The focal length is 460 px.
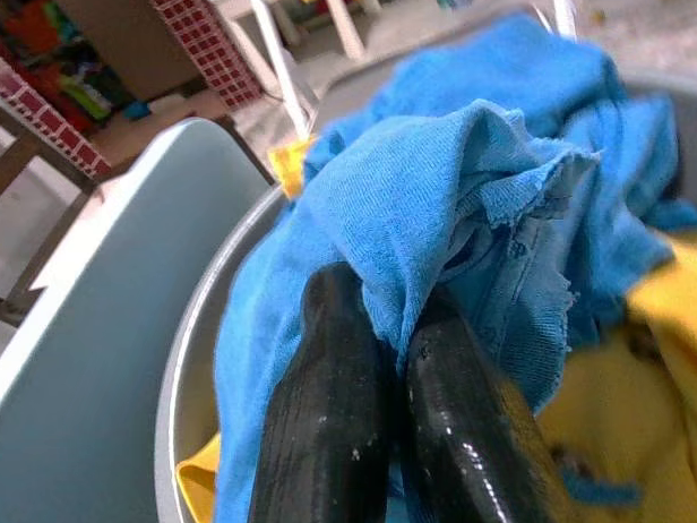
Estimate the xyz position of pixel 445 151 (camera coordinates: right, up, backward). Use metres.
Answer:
(0.018, 0.020, -0.084)

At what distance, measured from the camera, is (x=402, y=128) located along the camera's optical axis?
0.099 m

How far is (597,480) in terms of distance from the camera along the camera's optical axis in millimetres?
131

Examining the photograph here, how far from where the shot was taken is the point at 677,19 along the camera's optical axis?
115.5 cm

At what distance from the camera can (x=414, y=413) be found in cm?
6.3

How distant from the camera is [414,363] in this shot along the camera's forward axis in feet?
0.220

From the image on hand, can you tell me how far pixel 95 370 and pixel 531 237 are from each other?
0.253m

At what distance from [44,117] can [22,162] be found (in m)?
0.183

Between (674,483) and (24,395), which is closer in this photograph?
(674,483)

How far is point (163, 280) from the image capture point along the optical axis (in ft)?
1.021

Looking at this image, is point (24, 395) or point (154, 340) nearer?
point (24, 395)

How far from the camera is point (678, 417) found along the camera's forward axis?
0.130 metres

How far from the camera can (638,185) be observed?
18.5 centimetres

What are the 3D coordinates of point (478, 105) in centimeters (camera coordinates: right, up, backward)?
(2.5, 3.0, -9.0)

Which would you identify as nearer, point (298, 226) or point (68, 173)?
point (298, 226)

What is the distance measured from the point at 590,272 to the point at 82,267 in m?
0.265

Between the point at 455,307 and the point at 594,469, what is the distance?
3.60 inches

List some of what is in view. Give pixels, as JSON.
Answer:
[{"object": "blue shirt", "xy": [459, 205]}]
